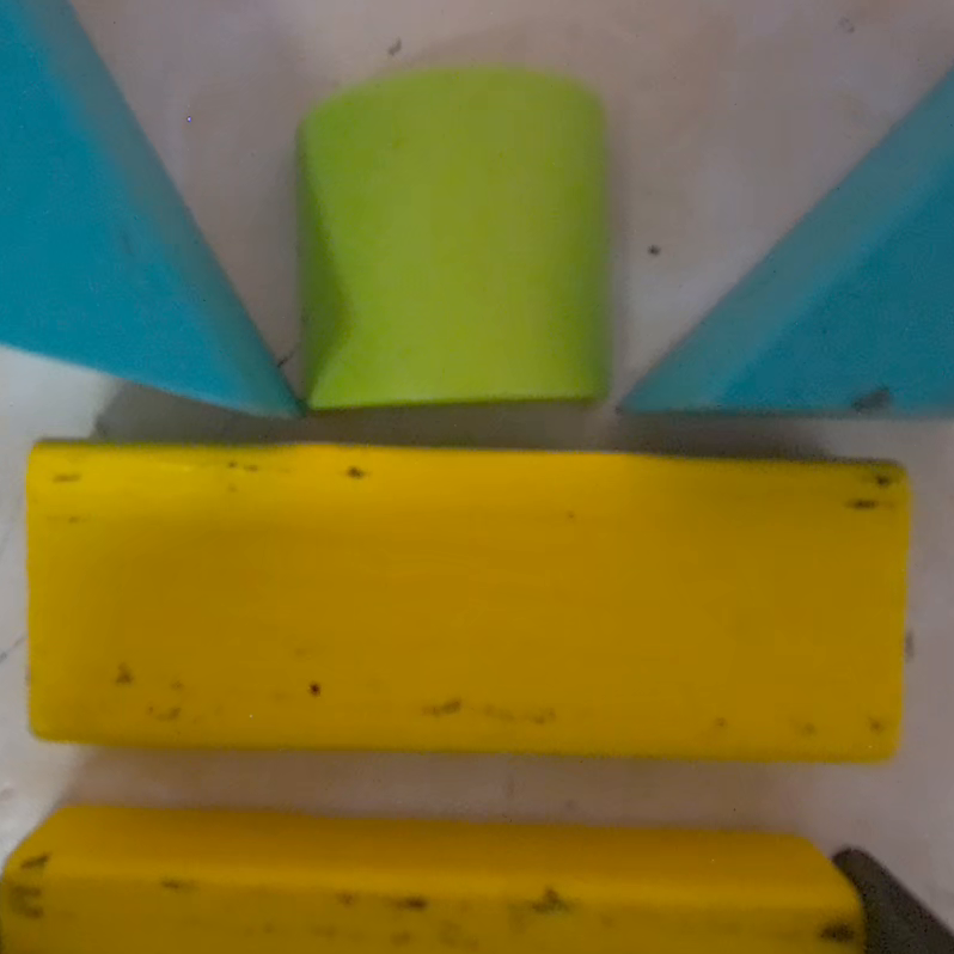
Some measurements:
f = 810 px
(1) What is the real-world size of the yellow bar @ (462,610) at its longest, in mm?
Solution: 90 millimetres
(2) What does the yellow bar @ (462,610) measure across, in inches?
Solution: 1.2 inches
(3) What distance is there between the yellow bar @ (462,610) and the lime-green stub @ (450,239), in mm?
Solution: 35 millimetres
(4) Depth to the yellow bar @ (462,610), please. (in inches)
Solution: 3.3 inches
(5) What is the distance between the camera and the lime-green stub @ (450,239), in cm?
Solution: 8.1 centimetres
